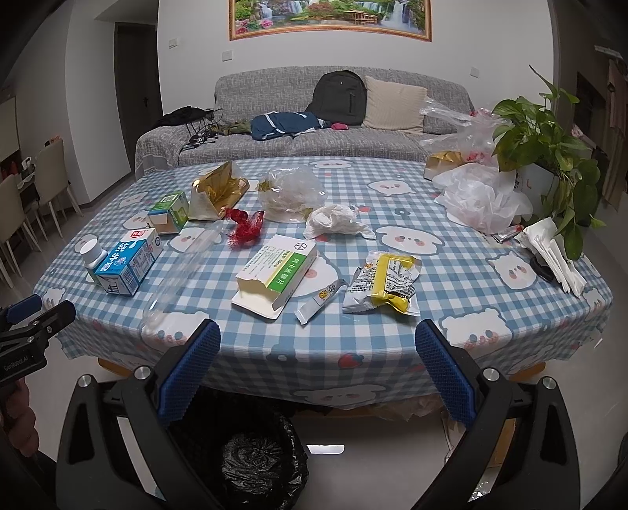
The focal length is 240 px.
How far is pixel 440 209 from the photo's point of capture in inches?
16.93

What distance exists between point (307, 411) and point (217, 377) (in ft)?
0.75

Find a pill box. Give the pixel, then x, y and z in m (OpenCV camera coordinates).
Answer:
[277, 273], at (-0.047, 0.019, 0.262)

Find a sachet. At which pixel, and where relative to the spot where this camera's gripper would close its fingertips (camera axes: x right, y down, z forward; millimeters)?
(320, 300), offset (-1, 10, 117)

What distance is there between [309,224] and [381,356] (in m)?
0.22

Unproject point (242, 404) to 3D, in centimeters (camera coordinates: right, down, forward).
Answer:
(-14.0, 26.7, 35.9)

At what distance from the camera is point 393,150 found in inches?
40.45

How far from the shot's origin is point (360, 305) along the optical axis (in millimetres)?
241

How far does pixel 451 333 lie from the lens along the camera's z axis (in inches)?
8.70

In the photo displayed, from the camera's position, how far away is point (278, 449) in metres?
0.45

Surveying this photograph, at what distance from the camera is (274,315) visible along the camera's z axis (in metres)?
0.24

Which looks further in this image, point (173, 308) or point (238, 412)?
point (238, 412)

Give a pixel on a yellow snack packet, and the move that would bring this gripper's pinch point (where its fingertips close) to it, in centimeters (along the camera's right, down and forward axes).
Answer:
(387, 286), offset (6.8, -0.4, 11.4)

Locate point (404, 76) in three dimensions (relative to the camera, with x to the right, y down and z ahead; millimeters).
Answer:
(599, -1271, 1297)

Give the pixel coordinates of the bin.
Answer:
[243, 459]

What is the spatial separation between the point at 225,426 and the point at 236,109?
5.757ft

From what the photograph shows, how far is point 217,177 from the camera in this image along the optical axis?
0.41 meters

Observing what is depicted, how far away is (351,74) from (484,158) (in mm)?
1289

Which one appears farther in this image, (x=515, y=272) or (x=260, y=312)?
(x=515, y=272)

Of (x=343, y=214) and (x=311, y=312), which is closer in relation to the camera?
(x=311, y=312)

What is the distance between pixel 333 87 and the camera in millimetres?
1295
